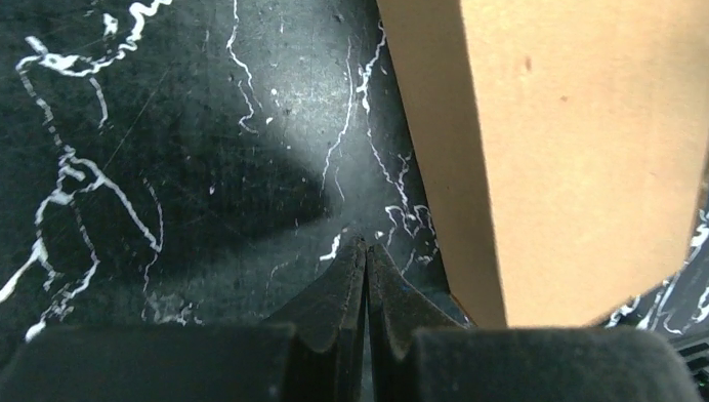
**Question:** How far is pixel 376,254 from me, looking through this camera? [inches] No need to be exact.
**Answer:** 5

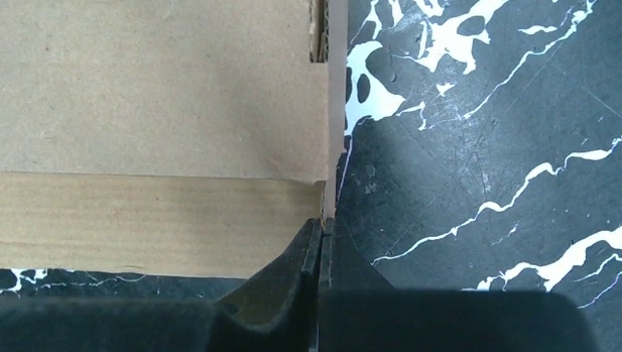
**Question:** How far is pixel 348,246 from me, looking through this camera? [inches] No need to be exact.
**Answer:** 4

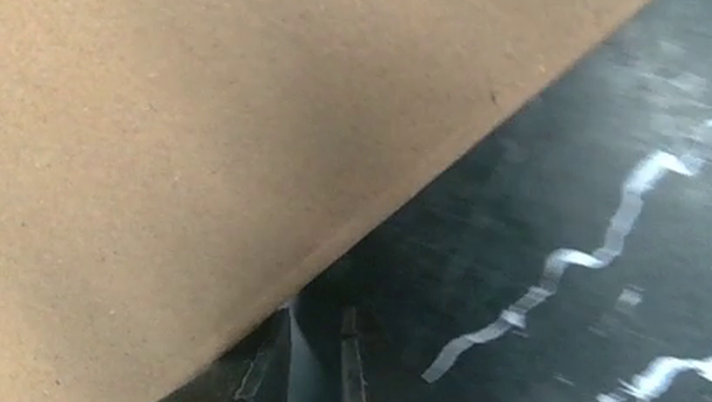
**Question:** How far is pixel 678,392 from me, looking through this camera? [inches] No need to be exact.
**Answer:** 6

